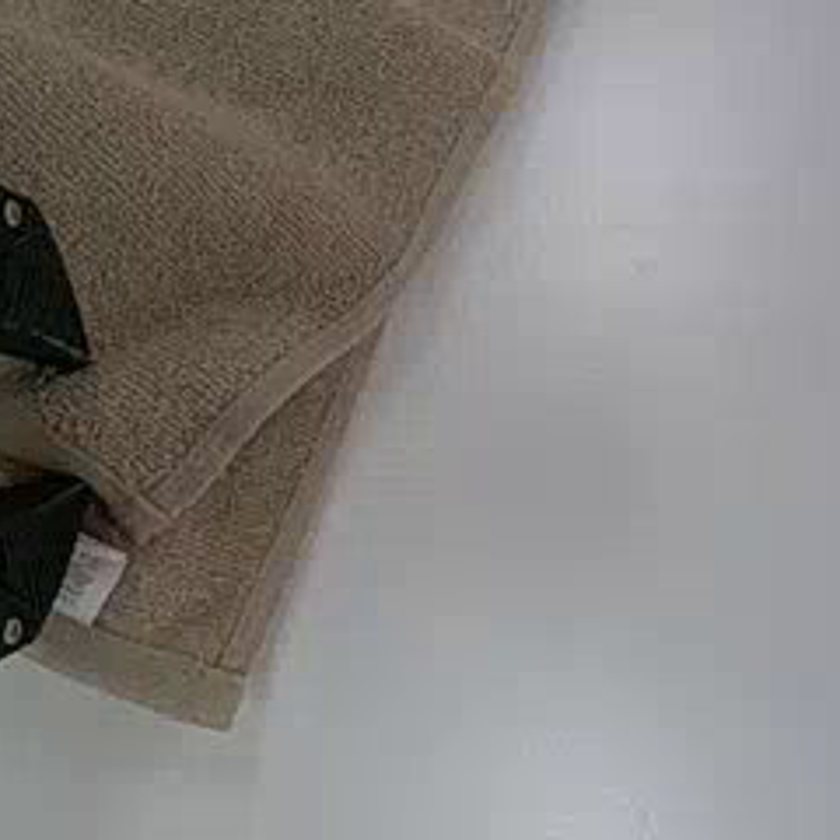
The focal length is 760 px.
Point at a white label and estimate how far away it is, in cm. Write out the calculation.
Position in the image: (89, 579)
Endpoints: (77, 621), (105, 542)
Span in pixels = √((105 − 77)² + (621 − 542)²) = 84 px
Real span ≈ 2.1 cm
Depth = focal length × real span / span in pixels = 760 × 2.1 / 84 = 19.0 cm
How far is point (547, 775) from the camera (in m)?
0.232
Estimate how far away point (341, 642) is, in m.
0.221
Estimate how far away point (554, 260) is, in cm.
27.4
